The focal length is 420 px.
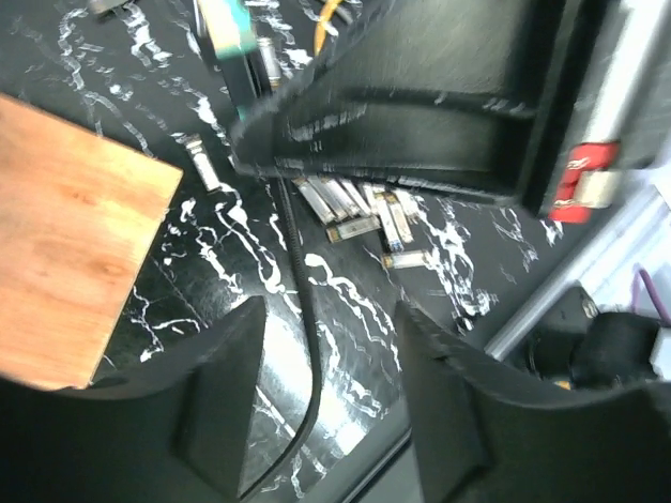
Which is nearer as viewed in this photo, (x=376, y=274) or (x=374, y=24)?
(x=374, y=24)

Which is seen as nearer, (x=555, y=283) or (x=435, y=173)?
(x=435, y=173)

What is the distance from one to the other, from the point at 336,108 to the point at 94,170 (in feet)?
1.108

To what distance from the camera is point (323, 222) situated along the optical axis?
0.429 metres

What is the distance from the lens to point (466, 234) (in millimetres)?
491

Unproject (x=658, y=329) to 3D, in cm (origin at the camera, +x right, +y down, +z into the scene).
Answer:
(28.2, 6.8, 35.9)

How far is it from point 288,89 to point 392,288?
358mm

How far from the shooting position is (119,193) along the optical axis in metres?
0.374

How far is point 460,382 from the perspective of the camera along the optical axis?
0.265ft

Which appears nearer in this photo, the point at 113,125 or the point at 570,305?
the point at 113,125

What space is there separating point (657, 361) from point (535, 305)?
0.534ft

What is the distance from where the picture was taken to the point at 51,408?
4.3 centimetres

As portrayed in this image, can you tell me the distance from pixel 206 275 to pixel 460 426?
0.350 meters

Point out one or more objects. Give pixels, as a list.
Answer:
- black cable (304,318)

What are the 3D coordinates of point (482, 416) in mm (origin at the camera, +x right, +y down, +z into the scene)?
(25, 28, 70)

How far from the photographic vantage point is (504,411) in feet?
0.198

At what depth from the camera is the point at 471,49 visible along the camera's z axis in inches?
4.09

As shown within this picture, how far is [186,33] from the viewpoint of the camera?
1.397 ft
